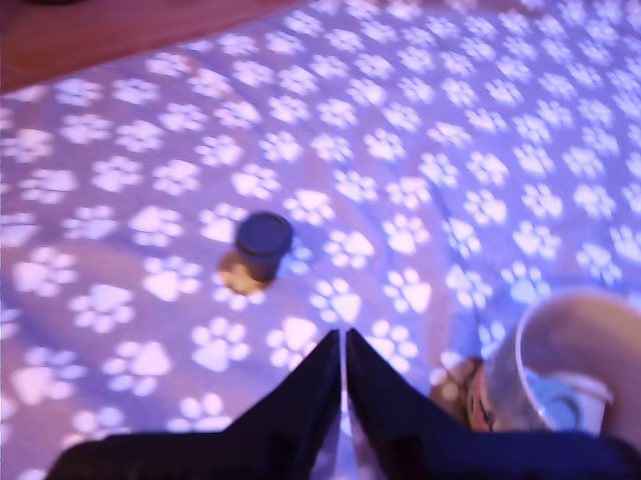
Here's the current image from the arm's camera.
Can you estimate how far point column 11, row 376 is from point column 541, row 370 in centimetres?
approx. 28.8 cm
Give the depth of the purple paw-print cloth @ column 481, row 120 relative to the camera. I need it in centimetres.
approx. 39.9 cm
